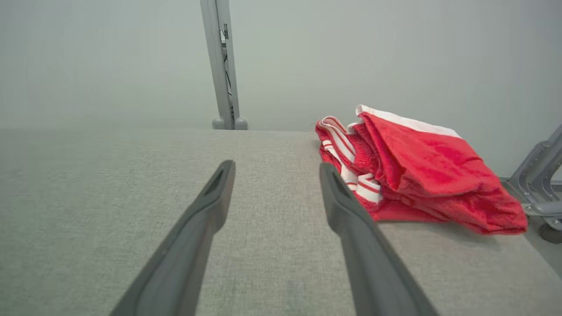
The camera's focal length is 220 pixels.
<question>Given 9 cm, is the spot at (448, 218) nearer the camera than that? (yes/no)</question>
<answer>no</answer>
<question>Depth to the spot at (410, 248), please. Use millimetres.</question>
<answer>206</answer>
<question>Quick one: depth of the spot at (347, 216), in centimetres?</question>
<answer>7.7</answer>
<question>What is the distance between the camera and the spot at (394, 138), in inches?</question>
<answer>9.5</answer>
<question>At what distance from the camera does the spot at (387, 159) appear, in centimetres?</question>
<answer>21.6</answer>
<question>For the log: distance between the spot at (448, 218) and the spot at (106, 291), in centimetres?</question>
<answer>32.6</answer>
